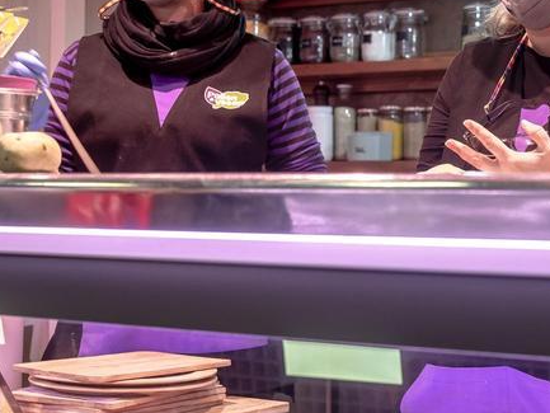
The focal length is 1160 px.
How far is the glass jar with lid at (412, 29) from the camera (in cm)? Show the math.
Edge pixels: (409, 7), (412, 58)
Physical size ~ 24.0 cm
Size in pixels = sqrt((412 - 409)**2 + (58 - 7)**2) = 51 px
Distance from the camera = focal length * physical size / size in pixels = 1160 * 24.0 / 51 = 545.9 cm
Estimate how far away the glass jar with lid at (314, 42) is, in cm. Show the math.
Edge pixels: (313, 15), (313, 63)
Physical size ~ 23.0 cm
Size in pixels = 63 - 15 = 48 px
Distance from the camera = focal length * physical size / size in pixels = 1160 * 23.0 / 48 = 555.8 cm
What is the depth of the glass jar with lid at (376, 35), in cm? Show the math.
Edge pixels: (378, 9), (378, 61)
Physical size ~ 24.2 cm
Size in pixels = 61 - 9 = 52 px
Distance from the camera = focal length * physical size / size in pixels = 1160 * 24.2 / 52 = 539.8 cm
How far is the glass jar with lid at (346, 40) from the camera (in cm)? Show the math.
Edge pixels: (344, 13), (344, 62)
Physical size ~ 23.5 cm
Size in pixels = 62 - 13 = 49 px
Distance from the camera = focal length * physical size / size in pixels = 1160 * 23.5 / 49 = 556.3 cm
